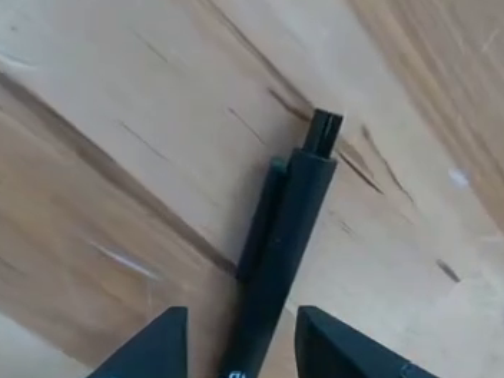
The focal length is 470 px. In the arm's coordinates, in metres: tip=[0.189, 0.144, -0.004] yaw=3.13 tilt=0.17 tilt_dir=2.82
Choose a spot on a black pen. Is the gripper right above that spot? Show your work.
Black pen: at (265, 291)
Going straight down, the gripper lands at: (239, 313)
Offset right in the picture ≈ 0.006 m
Offset up in the picture ≈ 0.006 m
Picture right, in the arm's axes = (cos(yaw), sin(yaw)) = (cos(3.13), sin(3.13)) = (-1.000, 0.012)
Picture up, in the arm's axes = (-sin(yaw), cos(yaw)) = (-0.012, -1.000)
Move = offset right × picture right + offset up × picture up = 0.006 × (-1.000, 0.012) + 0.006 × (-0.012, -1.000) = (-0.006, -0.006) m
Target = tip + move = (0.189, 0.144) + (-0.006, -0.006) = (0.183, 0.138) m
Length of the move = √((-0.006)² + (-0.006)²) = 0.008 m
Lined up (within 0.02 m)? 0.008 < 0.02, so yes
